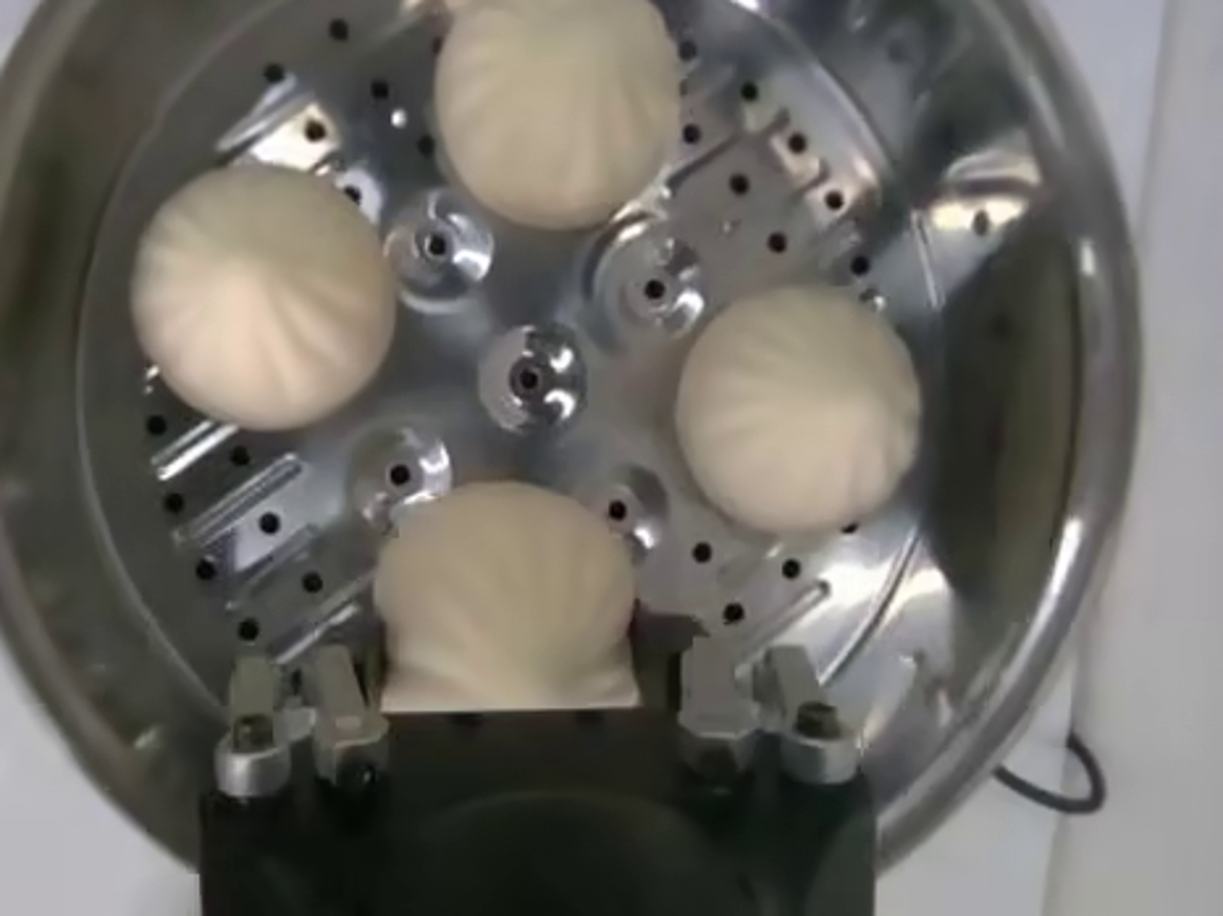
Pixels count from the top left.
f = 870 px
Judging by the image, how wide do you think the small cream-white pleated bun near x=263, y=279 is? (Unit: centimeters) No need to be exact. My estimate is 7 cm.
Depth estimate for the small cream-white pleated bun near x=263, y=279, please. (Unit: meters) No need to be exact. I'd estimate 0.23 m.
